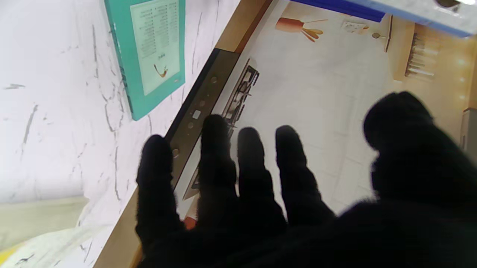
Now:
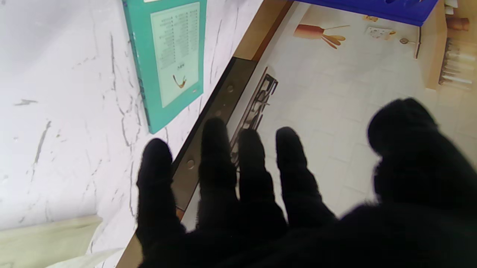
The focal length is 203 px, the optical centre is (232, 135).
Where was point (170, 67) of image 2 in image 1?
[151, 57]
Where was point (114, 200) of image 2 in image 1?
[99, 184]
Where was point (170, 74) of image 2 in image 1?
[151, 64]
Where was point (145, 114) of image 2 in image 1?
[128, 101]
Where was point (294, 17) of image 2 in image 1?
[276, 10]
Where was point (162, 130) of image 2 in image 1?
[145, 117]
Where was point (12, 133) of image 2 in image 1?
[3, 114]
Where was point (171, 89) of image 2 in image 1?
[152, 78]
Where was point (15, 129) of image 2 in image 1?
[6, 110]
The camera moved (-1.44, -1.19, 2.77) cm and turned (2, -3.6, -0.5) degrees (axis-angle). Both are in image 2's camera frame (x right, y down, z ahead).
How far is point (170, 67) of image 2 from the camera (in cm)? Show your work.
In image 1: (151, 57)
Lens distortion: small
With the camera's turn undone = (151, 57) rotated by (-2, 3.6, 0.5) degrees = (167, 66)
Disparity in x = 167 - 170 = -3 px, too small to triangulate
Estimated depth ≈ 31.1 cm
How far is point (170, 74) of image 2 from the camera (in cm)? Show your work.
In image 1: (151, 64)
Lens distortion: small
With the camera's turn undone = (151, 64) rotated by (-2, 3.6, 0.5) degrees = (167, 73)
Disparity in x = 167 - 170 = -3 px, too small to triangulate
Estimated depth ≈ 32.1 cm
